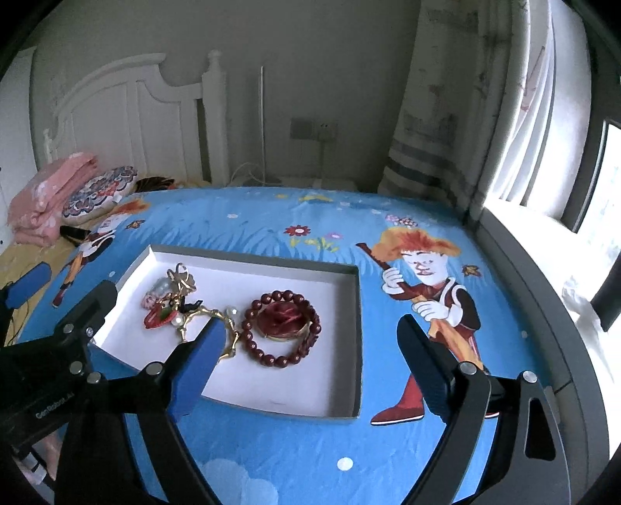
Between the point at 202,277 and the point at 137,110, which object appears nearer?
the point at 202,277

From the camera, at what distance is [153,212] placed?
41.2 cm

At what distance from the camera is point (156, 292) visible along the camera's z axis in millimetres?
247

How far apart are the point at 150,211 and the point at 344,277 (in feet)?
1.372

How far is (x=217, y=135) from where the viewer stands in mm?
811

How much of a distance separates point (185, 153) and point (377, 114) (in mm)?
809

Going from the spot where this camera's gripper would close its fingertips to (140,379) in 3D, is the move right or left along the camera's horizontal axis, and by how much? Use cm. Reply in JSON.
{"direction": "left", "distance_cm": 6.0}

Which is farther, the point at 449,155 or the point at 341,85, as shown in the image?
the point at 341,85

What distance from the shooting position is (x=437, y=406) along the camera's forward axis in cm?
6.2

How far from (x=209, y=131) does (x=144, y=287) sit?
2.560ft

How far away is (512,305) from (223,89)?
3.498ft

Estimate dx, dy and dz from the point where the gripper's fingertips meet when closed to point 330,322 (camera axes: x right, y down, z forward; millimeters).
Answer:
(18, 34, 119)

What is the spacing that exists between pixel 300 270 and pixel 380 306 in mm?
105

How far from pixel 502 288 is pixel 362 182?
0.759m

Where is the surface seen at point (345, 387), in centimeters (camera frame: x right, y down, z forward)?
(2.9, 11.7, 19.1)

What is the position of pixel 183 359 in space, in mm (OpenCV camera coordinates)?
(-47, 38, 73)

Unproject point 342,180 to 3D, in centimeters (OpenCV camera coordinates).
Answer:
(12.4, -31.4, 95.5)

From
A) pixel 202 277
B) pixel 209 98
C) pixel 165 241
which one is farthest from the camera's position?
pixel 209 98

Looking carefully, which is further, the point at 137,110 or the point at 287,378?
the point at 137,110

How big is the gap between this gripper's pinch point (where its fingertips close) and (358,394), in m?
0.087

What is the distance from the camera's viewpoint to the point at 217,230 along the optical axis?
0.381 m

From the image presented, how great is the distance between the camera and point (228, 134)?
2.746ft

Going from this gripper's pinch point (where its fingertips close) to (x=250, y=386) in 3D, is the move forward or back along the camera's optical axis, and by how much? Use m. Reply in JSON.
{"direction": "forward", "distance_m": 0.060}

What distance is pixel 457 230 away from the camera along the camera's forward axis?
42.2 cm

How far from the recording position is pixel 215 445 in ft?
0.466

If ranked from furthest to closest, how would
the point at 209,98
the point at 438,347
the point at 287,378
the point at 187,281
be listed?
the point at 209,98 → the point at 187,281 → the point at 287,378 → the point at 438,347

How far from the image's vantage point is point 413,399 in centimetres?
18.2
